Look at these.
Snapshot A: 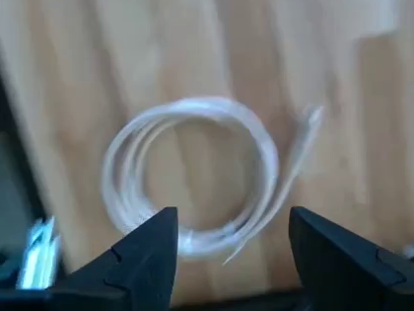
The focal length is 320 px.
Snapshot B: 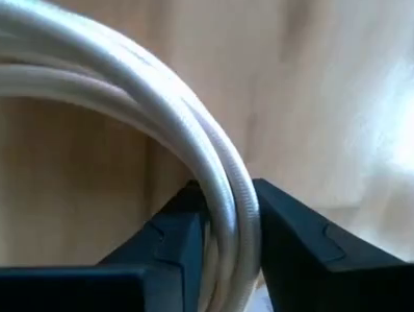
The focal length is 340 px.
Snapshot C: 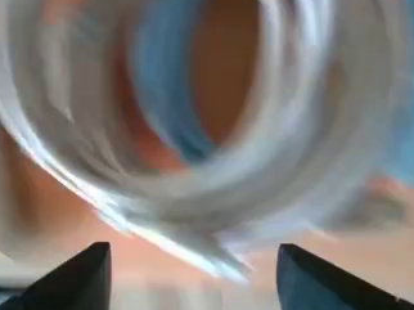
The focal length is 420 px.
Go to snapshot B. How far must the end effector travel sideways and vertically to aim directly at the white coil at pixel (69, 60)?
39 millimetres left, 45 millimetres up
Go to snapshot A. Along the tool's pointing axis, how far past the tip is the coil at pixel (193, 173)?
about 161 millimetres
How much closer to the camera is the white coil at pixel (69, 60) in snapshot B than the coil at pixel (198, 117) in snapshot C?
147 millimetres
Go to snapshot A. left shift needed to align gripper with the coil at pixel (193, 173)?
yes
